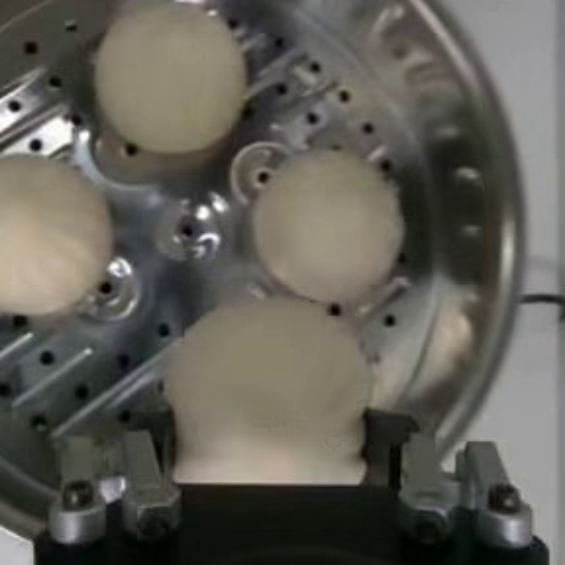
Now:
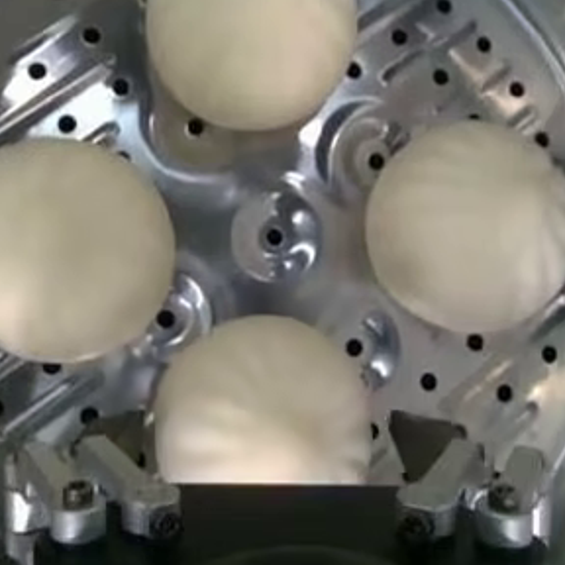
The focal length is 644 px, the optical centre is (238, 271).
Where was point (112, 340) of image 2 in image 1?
[66, 299]
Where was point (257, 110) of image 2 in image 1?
[177, 141]
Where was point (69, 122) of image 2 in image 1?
[37, 144]
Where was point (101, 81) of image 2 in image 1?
[61, 115]
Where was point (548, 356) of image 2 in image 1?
[389, 322]
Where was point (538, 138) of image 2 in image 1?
[384, 164]
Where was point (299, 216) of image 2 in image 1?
[204, 215]
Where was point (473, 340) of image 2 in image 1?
[334, 308]
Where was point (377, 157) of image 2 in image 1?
[264, 174]
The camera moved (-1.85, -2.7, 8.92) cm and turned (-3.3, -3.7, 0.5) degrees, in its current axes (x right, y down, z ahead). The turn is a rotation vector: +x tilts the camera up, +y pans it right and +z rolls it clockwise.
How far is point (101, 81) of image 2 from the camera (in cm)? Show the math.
Same point in image 1: (61, 115)
Lens distortion: small
Without the rotation = (61, 115) rotated by (3.3, 3.7, -0.5) degrees = (101, 79)
Disparity in y = 79 − 81 = -2 px, too small to triangulate
Estimated depth ≈ 24.6 cm
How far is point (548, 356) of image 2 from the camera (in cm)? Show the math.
Same point in image 1: (389, 322)
Lens distortion: small
Without the rotation = (389, 322) rotated by (3.3, 3.7, -0.5) degrees = (433, 284)
Disparity in x = 433 − 548 = -115 px
Pixels from centre = 433 − 238 = 195 px
Depth = (focal length × move right − pixels from centre × move ahead) ÷ disparity = (644 × (-1.85) − 195 × 8.92) ÷ (-115) = (-1191.4 − 1739.4) ÷ (-115) = -2930.8 ÷ (-115) = 25.5 cm
